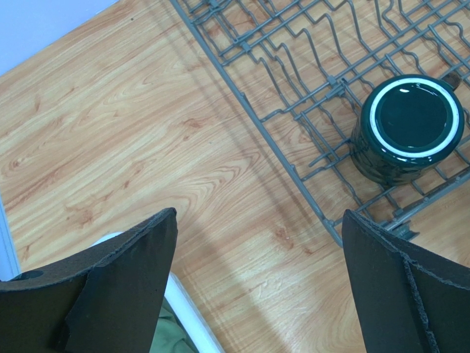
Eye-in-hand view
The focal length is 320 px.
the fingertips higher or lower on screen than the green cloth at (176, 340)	higher
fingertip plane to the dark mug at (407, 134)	11.6 centimetres
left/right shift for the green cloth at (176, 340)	left: 8.2 centimetres
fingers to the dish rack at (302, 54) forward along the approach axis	29.1 centimetres
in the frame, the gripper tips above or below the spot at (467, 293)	above
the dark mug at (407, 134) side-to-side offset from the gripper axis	right: 12.1 centimetres
